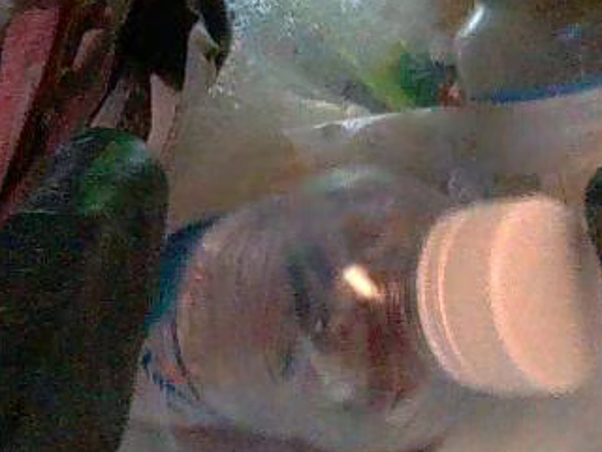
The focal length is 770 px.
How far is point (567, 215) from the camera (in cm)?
10.9
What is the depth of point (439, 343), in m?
0.11
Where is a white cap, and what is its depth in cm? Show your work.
Position in the image: (510, 289)
Opposite edges: (499, 203), (524, 395)
Size in the image = √((524 − 499)² + (395 − 203)²) = 194 px
True size ≈ 2.6 cm
Depth = focal length × true size ÷ size in the image = 770 × 2.6 ÷ 194 = 10.3 cm
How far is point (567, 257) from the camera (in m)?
0.11
